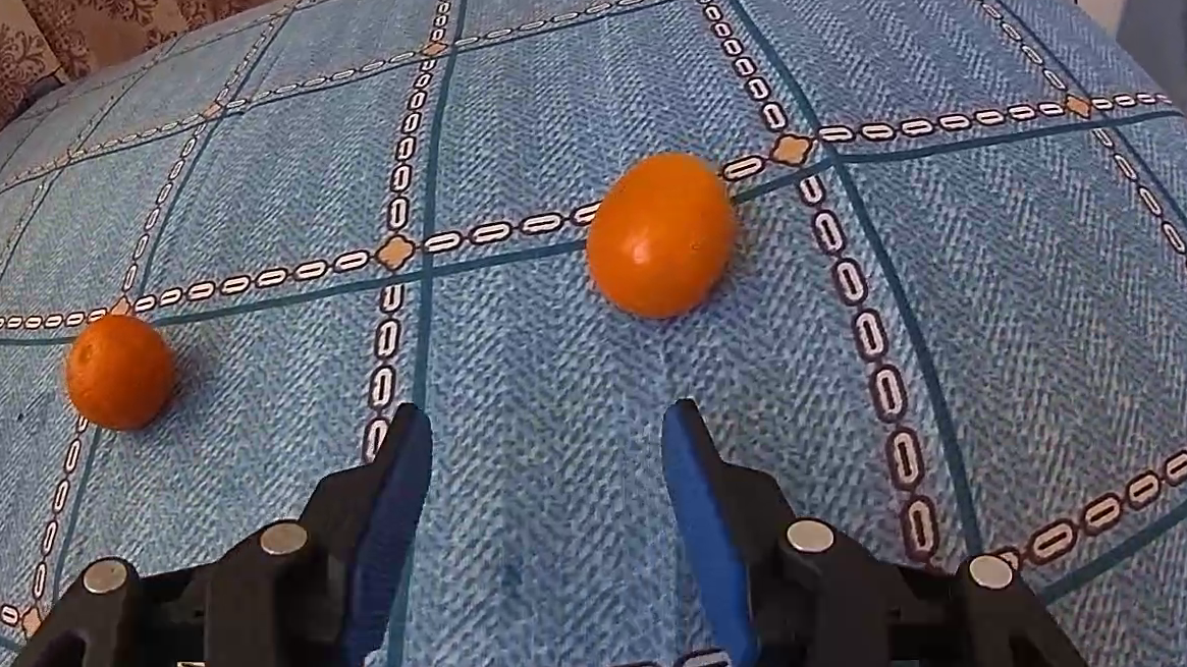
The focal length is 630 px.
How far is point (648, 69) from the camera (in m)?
0.228
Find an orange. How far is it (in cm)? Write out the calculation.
Pixel: (662, 231)
Edges: (617, 304), (708, 167)
Size in the image = sqrt((708 - 617)**2 + (304 - 167)**2) = 164 px
Actual size ~ 4.0 cm
Depth = focal length * actual size / size in the image = 630 * 4.0 / 164 = 15.4 cm
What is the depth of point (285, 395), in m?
0.170
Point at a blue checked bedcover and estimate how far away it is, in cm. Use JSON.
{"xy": [1002, 314], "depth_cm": 12.9}
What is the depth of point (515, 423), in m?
0.151
